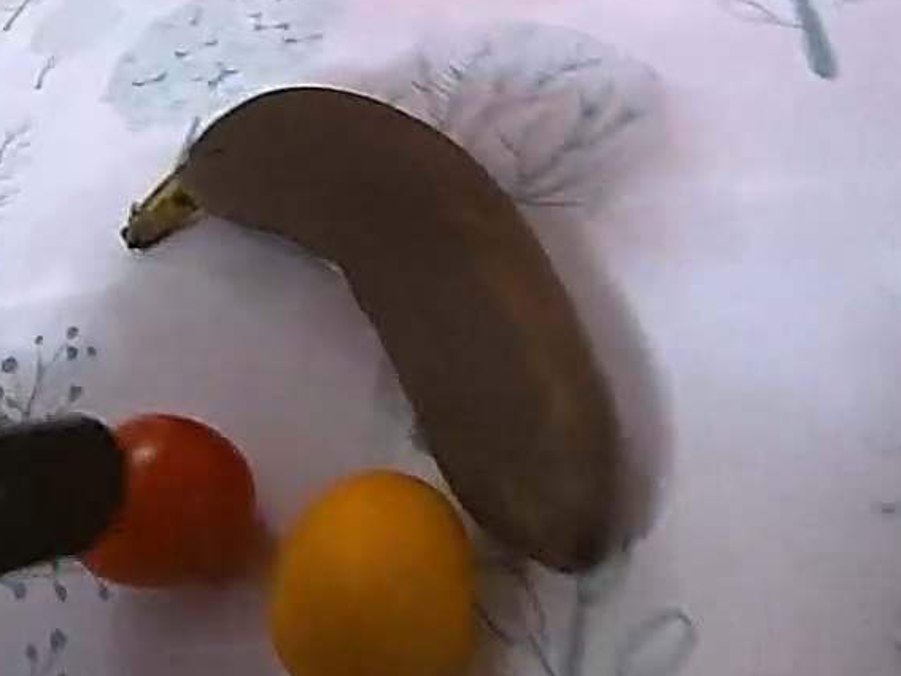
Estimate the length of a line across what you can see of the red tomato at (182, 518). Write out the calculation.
Actual size ≈ 2.9 cm
Edge pixels: (166, 589), (205, 424)
Size in pixels = sqrt((205 - 166)^2 + (589 - 424)^2) = 170 px
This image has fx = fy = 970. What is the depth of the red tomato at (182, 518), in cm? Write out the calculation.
Depth = focal length * actual size / size in pixels = 970 * 2.9 / 170 = 16.5 cm
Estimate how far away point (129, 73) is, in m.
0.285
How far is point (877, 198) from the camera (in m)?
0.171
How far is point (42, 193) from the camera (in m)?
0.265
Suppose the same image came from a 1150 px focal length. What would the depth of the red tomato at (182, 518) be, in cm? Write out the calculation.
Depth = focal length * actual size / size in pixels = 1150 * 2.9 / 170 = 19.6 cm
